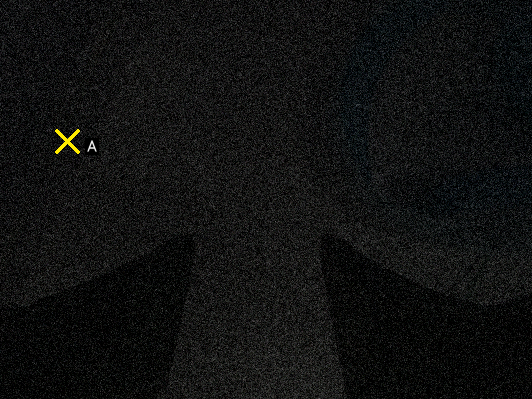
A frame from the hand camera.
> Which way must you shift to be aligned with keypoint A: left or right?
To bring the tool in line with keypoint A, nudge it left.
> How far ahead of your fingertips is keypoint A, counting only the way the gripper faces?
Projected onto the approach axis, the distance from the fingertips to keypoint A comes to 12cm.
